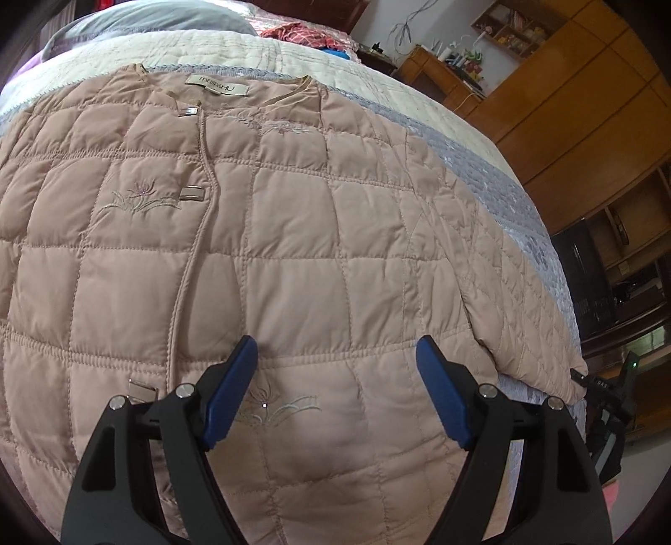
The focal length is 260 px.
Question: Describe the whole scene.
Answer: A beige quilted jacket with embroidered flowers is spread out on a bed, with the two blue-padded jaws of a gripper in front of it. Another black gripper is at the end of the sleeve on the right. Wooden cabinets and shelves stand in the background, and folded bedding lies at the far end of the bed.

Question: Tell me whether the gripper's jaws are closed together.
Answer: No, they are apart.

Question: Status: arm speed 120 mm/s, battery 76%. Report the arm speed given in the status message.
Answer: The arm speed is 120 mm/s.

Question: Which is the closer of the two, the spot at (428,201) or the beige quilted jacket at (294,235)?
Answer: the beige quilted jacket at (294,235)

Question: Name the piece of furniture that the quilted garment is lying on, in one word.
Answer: Bed

